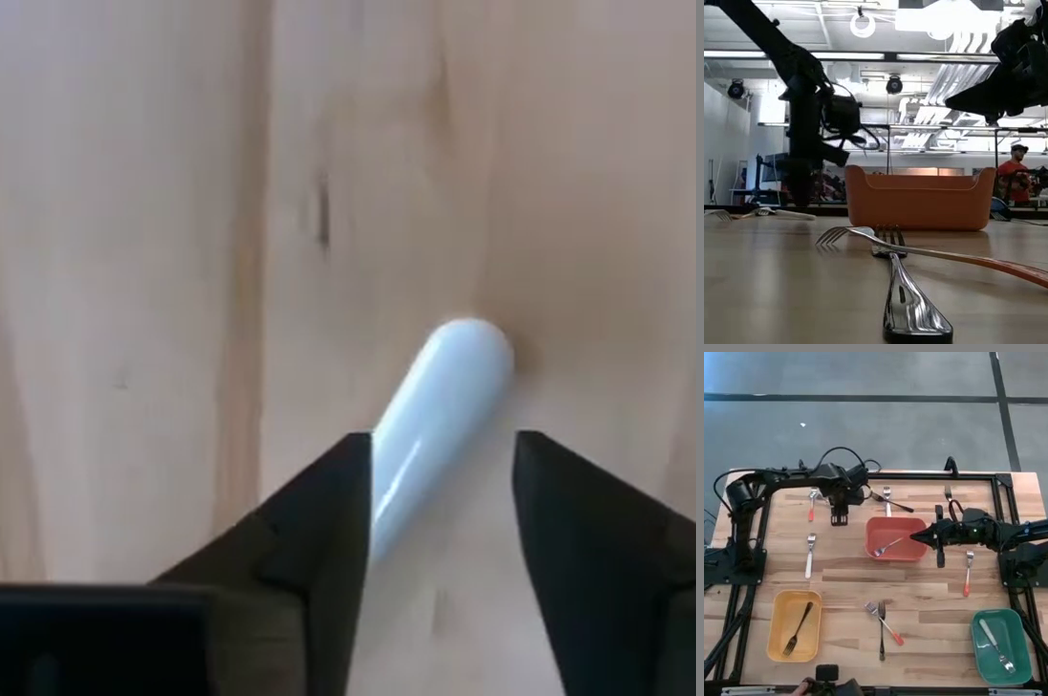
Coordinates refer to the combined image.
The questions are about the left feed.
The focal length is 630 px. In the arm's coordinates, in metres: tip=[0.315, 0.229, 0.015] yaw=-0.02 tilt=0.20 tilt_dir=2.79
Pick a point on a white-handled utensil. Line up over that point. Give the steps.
White-handled utensil: pixel (429, 414)
Spot straight below the gripper: (458, 436)
Gap right in the picture ≈ -0.005 m
Gap up in the picture ≈ 0.004 m
Picture right, in the arm's axes = (cos(yaw), sin(yaw)) = (cos(-0.02), sin(-0.02)) = (1.000, -0.020)
Picture up, in the arm's axes = (-sin(yaw), cos(yaw)) = (0.020, 1.000)
Move = gap right * picture right + gap up * picture up = -0.005 * (1.000, -0.020) + 0.004 * (0.020, 1.000) = (-0.005, 0.004) m
Goal = tip + move = (0.315, 0.229) + (-0.005, 0.004) = (0.310, 0.233) m
Distance to move = sqrt((-0.005)^2 + 0.004^2) = 0.006 m
Lined up to begin with (within 0.02 m)? 0.006 < 0.02, so yes
